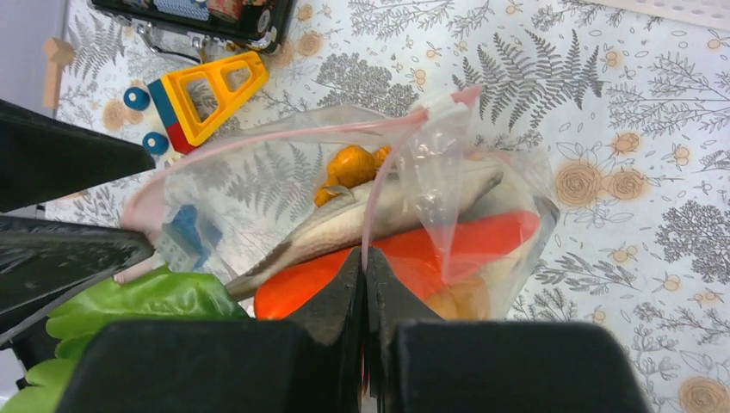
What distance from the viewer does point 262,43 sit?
1.379 ft

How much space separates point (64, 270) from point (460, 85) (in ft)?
1.195

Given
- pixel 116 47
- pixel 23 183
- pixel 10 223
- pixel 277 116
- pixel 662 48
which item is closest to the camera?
pixel 10 223

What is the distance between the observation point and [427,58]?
40.1cm

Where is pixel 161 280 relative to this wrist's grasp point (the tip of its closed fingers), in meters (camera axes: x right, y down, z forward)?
(-0.099, 0.015, 0.030)

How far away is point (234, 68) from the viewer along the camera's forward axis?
460mm

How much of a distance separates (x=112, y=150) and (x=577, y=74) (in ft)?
1.270

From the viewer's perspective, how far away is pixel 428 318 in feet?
0.254

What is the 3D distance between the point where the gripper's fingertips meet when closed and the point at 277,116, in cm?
35.3

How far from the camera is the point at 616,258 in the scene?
351mm

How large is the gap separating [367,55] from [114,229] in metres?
0.345

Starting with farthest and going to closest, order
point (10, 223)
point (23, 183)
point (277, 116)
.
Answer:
1. point (277, 116)
2. point (23, 183)
3. point (10, 223)

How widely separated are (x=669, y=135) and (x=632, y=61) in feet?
0.252

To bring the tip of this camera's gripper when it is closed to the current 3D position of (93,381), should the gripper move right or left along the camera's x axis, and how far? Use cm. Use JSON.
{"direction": "left", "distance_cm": 2.2}

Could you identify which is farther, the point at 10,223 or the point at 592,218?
the point at 592,218

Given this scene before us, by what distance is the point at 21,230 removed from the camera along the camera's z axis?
0.125 m

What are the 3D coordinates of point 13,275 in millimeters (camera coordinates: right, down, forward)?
(-127, 23, 132)

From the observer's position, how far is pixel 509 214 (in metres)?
0.214

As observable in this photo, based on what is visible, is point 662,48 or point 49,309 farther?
point 662,48

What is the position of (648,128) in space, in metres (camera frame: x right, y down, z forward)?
(0.260, -0.076, 0.341)

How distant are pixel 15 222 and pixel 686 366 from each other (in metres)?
0.482

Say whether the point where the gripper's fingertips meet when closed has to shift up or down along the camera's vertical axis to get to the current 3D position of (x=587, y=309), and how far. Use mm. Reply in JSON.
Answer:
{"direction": "down", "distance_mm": 78}

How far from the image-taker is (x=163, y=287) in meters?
0.179

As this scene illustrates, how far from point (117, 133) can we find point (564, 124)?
584 mm

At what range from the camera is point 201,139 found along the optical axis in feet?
1.498

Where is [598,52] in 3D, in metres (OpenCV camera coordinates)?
(0.220, -0.151, 0.352)

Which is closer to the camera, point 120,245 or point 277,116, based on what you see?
point 120,245
